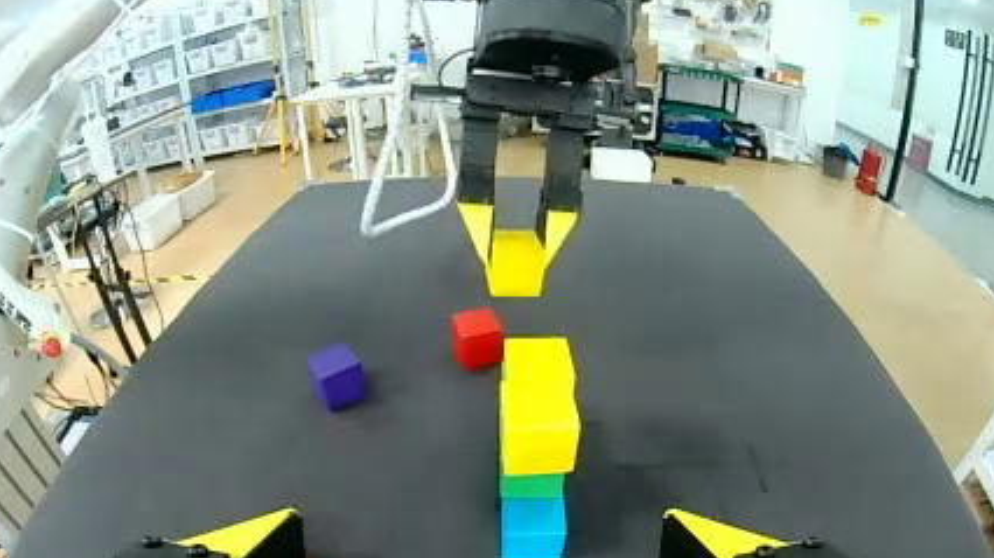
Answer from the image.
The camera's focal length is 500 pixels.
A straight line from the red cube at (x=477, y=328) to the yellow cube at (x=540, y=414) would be 16.3 centimeters long.
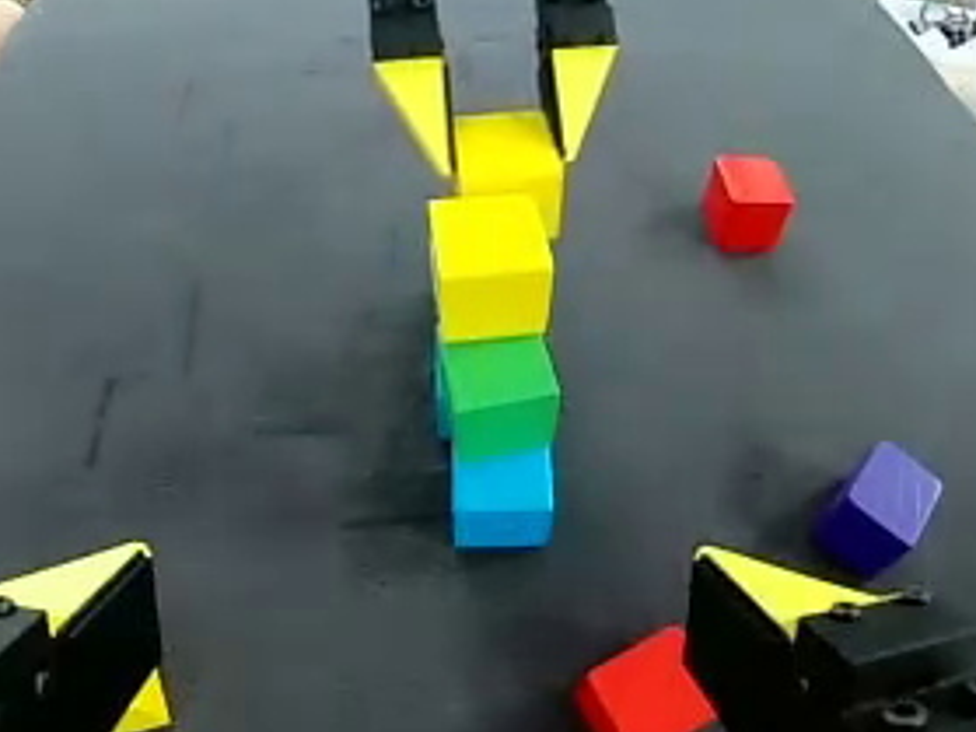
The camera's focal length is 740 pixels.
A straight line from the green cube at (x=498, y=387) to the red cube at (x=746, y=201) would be 15.9 centimeters long.
